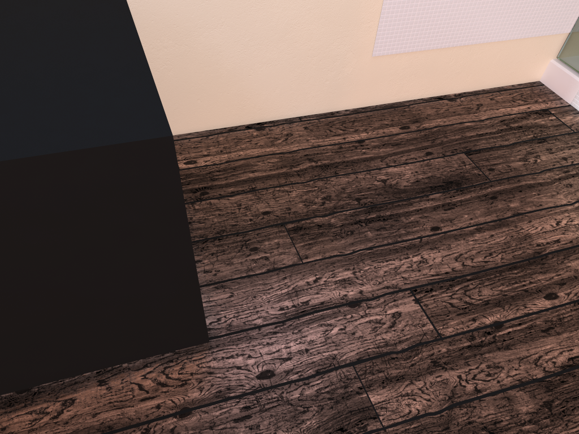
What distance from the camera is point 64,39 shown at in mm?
1075

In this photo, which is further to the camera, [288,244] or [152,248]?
[288,244]

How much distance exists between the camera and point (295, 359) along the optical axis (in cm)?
149

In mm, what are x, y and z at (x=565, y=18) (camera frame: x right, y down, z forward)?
(1323, -1045, 2399)

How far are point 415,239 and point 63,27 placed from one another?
129cm

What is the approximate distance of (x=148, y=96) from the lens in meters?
0.94

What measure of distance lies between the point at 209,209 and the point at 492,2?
1.54 meters

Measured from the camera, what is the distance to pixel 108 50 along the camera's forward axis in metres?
1.05

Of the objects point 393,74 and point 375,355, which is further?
point 393,74

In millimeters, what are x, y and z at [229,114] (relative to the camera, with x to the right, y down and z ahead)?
(-265, -540, 2206)

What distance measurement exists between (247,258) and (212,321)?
0.90 feet

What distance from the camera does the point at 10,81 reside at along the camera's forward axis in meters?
0.95

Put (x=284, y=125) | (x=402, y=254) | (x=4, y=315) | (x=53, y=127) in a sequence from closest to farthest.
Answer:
1. (x=53, y=127)
2. (x=4, y=315)
3. (x=402, y=254)
4. (x=284, y=125)

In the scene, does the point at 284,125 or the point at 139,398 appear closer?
the point at 139,398

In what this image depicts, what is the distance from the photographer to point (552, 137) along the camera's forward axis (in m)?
2.32

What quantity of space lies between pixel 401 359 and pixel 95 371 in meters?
0.89

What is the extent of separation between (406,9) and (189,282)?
1.55m

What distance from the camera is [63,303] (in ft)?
3.69

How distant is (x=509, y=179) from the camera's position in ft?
6.85

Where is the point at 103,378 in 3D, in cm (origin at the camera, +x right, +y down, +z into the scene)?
(-53, 40, 142)

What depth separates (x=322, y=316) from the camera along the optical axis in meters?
1.59

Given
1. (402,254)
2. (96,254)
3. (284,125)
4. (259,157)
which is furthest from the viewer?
(284,125)

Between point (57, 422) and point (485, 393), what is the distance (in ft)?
3.90
